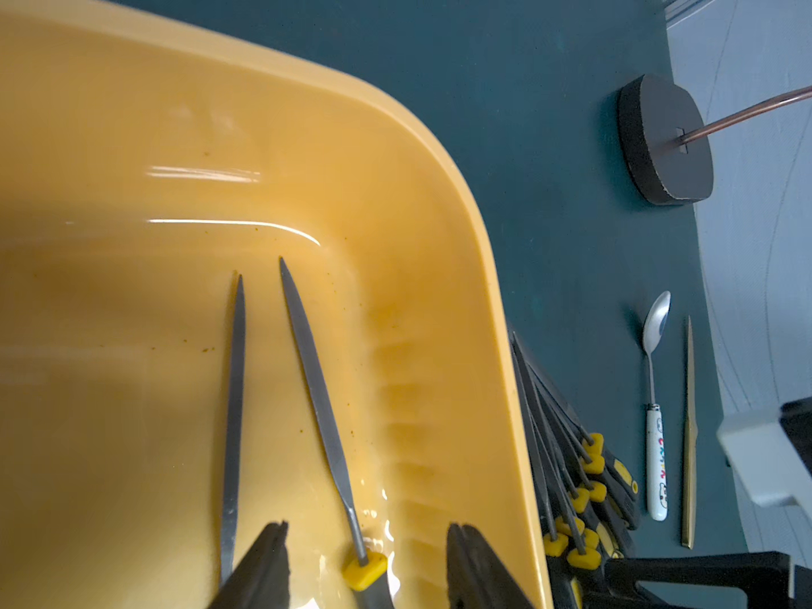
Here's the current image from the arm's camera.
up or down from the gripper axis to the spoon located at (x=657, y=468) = Down
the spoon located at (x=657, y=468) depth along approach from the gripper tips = 16.8 centimeters
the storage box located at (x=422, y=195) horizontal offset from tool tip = Right by 1.5 centimeters
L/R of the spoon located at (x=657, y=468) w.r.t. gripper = Right
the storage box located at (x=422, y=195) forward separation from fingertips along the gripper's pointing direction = 6.3 centimeters
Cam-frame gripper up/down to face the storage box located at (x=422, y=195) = Up
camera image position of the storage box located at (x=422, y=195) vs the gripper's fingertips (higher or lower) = Higher
